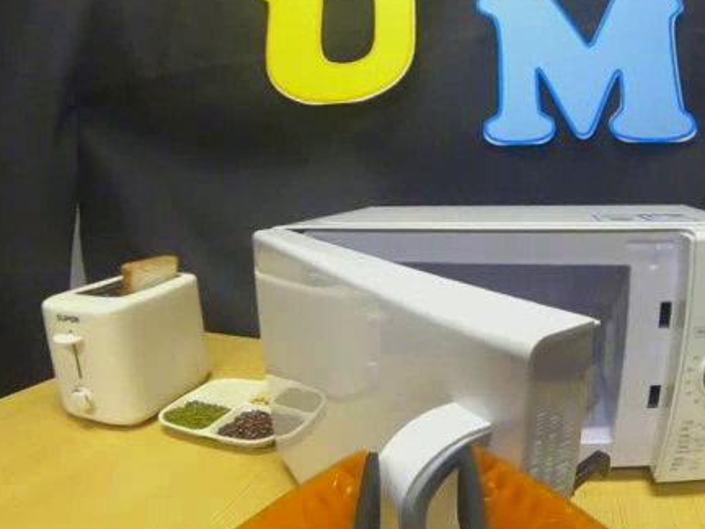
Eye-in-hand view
The depth of the white box-shaped microwave at <668, 322> is 34.4 centimeters.
From the camera's viewpoint, the farther of the spot at <330, 186> and the spot at <691, 518> is the spot at <330, 186>.
Ranking the spot at <550, 260> and the spot at <35, 87> by depth, the farther comes out as the spot at <35, 87>.
Seen from the camera, the spot at <297, 211> lies at a depth of 92.9 centimeters.
